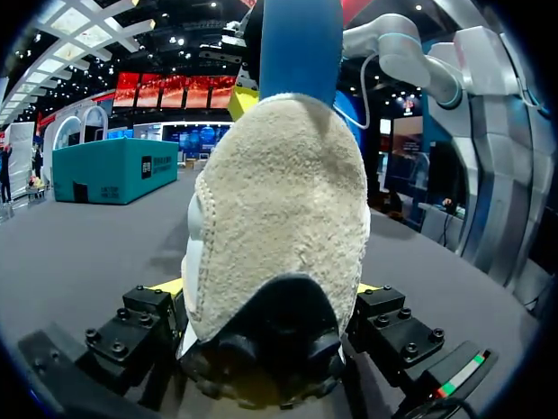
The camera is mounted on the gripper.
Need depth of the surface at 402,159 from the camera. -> 335.9 cm
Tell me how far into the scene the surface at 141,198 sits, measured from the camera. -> 35.6 cm
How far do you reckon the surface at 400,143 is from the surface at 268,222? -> 452.5 cm
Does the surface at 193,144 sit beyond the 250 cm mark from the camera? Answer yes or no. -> yes
